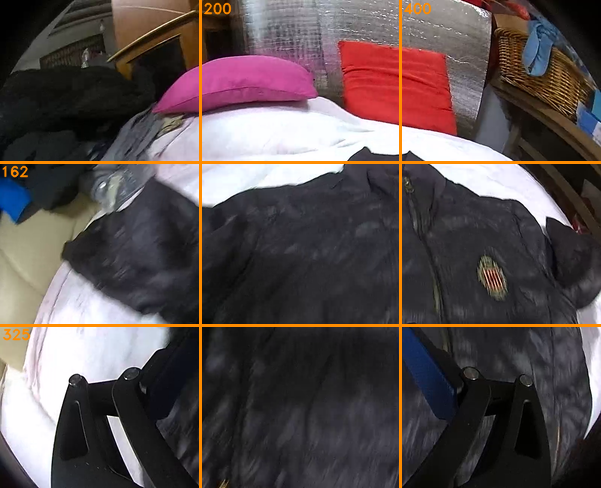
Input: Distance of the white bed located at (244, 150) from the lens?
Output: ~460 millimetres
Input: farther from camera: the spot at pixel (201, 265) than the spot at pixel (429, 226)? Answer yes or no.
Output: No
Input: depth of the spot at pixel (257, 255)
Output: ~236 millimetres
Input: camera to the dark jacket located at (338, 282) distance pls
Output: ~212 millimetres
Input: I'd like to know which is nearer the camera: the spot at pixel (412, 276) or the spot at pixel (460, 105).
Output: The spot at pixel (412, 276)
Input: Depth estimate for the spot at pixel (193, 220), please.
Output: ~236 millimetres
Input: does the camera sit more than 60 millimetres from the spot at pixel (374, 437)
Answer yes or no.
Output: Yes
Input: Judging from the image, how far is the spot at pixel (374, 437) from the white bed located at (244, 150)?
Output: ~527 millimetres
